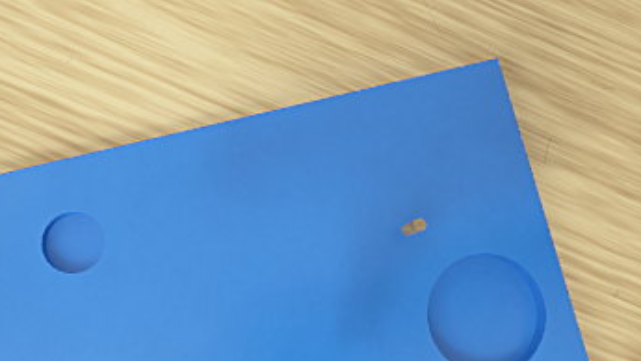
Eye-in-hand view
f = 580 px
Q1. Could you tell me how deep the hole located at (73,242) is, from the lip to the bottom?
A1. 0.2 inches

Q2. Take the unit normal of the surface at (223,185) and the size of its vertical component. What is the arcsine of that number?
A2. 90 degrees

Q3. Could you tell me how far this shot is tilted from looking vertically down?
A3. 13 degrees

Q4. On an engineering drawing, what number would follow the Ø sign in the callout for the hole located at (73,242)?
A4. 0.8 inches

